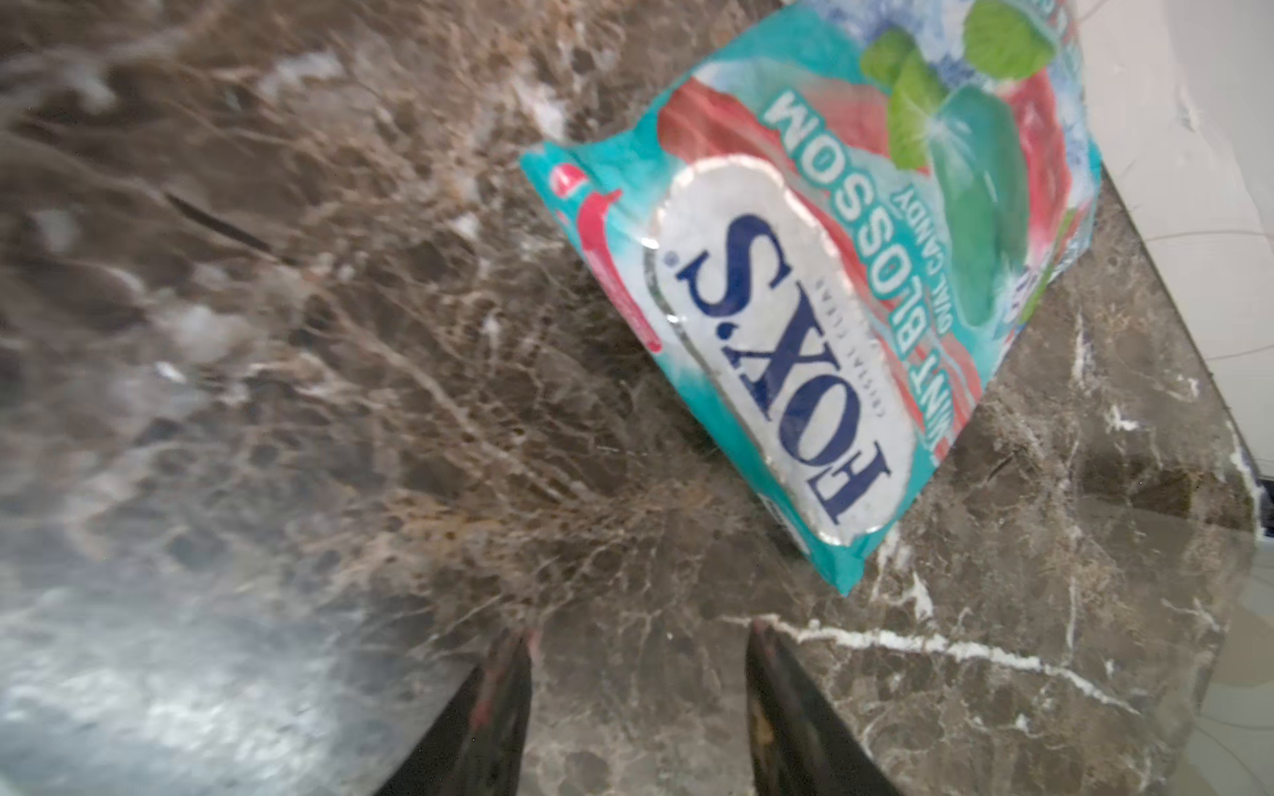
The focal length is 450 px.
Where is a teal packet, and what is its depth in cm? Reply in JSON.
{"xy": [833, 217], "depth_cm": 8.8}
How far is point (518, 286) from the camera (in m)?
0.103
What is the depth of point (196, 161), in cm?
8.1
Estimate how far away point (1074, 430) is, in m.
0.194
